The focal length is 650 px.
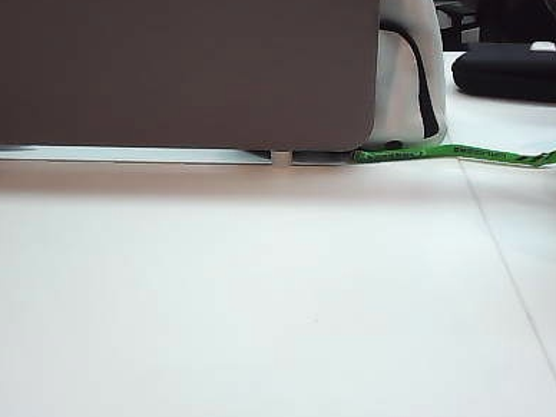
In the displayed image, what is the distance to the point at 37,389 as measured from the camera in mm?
384

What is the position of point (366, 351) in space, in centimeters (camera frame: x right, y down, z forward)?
(5.6, 9.1, 41.2)

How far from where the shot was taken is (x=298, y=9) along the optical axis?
25.59 inches

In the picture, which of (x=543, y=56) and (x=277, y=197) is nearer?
(x=277, y=197)

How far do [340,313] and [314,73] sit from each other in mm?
308

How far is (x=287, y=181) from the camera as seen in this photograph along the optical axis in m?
0.69

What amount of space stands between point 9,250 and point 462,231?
1.277ft

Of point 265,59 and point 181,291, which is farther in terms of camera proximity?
point 265,59

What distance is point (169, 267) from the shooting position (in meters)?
0.52

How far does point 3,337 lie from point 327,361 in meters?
0.21

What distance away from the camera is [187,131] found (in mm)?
719

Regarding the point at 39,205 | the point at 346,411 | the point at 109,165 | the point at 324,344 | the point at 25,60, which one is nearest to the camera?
the point at 346,411

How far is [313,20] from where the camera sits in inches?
25.73

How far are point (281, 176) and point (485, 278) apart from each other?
273 mm

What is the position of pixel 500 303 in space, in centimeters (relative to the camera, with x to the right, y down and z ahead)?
(15.8, 6.7, 46.3)

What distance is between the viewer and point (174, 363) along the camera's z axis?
0.41 meters

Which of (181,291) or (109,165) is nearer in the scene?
(181,291)

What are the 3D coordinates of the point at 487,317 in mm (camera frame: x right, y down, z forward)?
(143, 74, 446)

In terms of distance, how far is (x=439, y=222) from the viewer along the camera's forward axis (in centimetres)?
58.8

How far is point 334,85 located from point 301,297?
0.940 feet

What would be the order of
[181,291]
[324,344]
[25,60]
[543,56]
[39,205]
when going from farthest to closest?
[543,56]
[25,60]
[39,205]
[181,291]
[324,344]

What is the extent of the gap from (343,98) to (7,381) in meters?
0.43

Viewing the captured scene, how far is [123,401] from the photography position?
373mm
